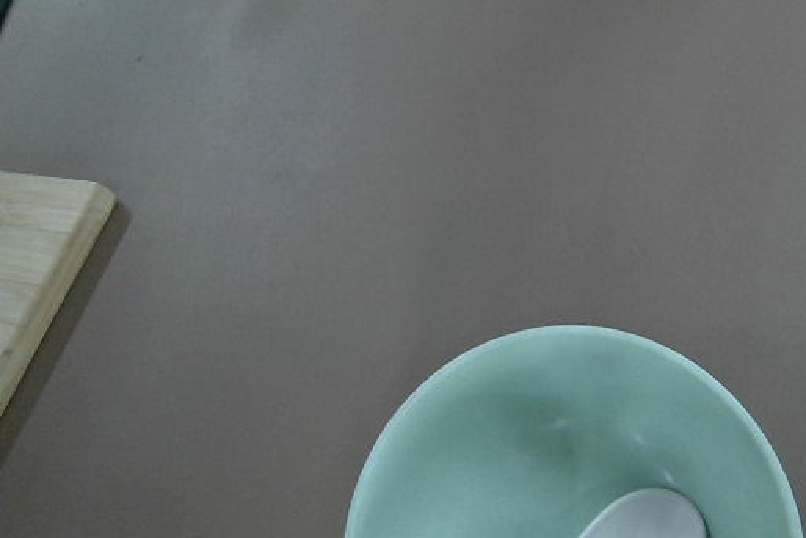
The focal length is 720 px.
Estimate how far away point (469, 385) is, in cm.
24.7
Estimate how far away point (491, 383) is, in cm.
25.0
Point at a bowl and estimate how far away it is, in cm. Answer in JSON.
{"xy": [549, 422], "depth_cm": 26.4}
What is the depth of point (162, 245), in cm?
38.3
